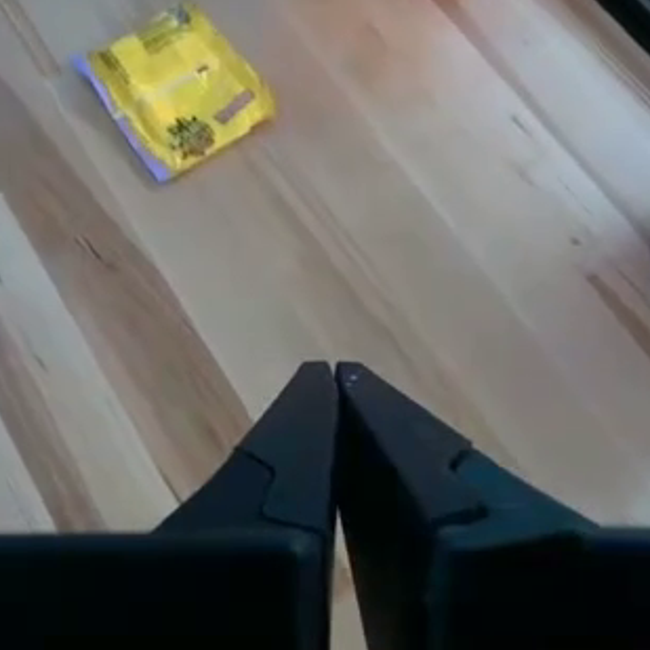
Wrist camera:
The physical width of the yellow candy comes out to 7.3 centimetres.
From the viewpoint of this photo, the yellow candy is 34.1 centimetres away.
